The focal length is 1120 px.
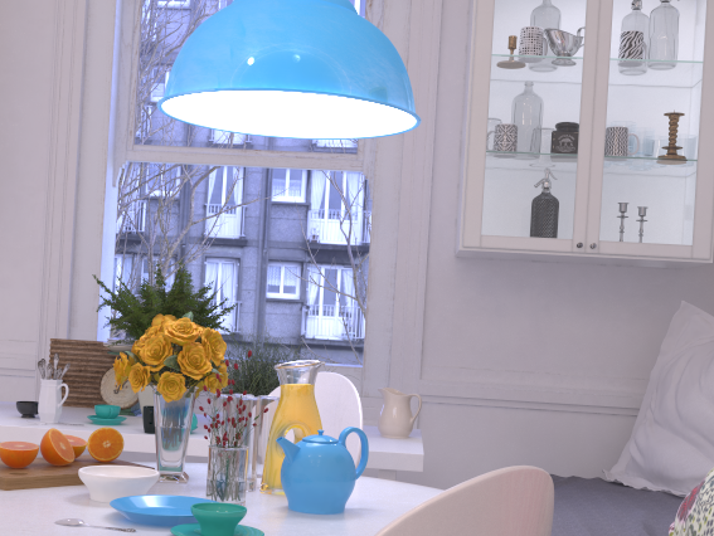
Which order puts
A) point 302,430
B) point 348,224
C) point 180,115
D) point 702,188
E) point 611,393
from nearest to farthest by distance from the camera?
point 302,430 → point 180,115 → point 702,188 → point 611,393 → point 348,224

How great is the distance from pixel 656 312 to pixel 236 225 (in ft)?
13.0

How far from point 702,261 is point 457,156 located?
3.14 feet

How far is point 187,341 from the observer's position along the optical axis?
2.19m

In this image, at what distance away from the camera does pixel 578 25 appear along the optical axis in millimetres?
3762

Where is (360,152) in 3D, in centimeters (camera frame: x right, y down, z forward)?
(1, -44, 431)

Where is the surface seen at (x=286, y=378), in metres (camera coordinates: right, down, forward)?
(-0.14, 0.22, 2.19)

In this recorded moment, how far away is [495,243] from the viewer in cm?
374

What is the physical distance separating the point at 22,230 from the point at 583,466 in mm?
2277

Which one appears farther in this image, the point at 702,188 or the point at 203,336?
the point at 702,188

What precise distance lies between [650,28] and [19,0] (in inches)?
91.3

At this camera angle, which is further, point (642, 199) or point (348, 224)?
point (348, 224)

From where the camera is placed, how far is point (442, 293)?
4.13 meters

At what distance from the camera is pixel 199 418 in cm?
373

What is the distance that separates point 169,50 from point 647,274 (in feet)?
6.59

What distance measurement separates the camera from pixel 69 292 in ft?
13.8

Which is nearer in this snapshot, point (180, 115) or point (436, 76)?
point (180, 115)

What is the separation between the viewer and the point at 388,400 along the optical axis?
3501mm

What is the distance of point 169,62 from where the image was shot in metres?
4.37

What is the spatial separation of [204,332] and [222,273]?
537 centimetres

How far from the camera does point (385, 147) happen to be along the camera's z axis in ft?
13.8

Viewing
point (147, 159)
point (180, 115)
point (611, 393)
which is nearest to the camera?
point (180, 115)

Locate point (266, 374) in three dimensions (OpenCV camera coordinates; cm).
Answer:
(-29, 34, 353)
